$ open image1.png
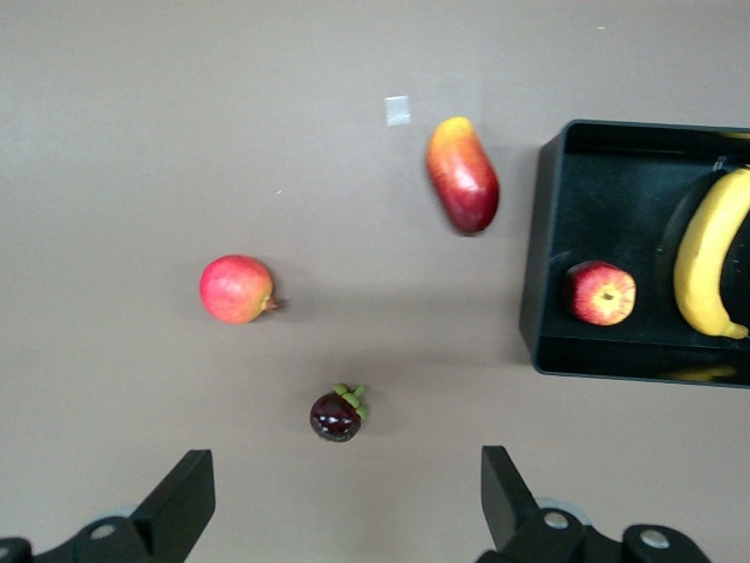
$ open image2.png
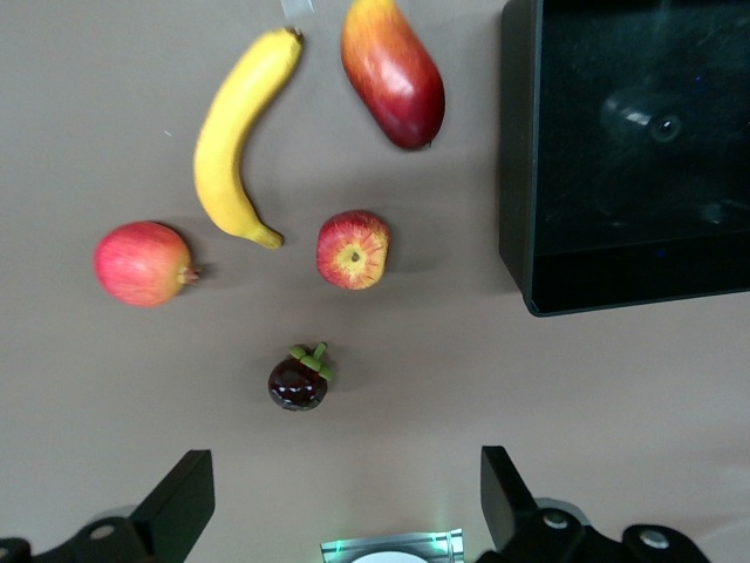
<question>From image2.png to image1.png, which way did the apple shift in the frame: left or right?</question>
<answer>right</answer>
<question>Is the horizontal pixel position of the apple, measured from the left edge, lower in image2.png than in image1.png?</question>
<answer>yes</answer>
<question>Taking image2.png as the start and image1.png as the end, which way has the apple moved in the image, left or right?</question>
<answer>right</answer>
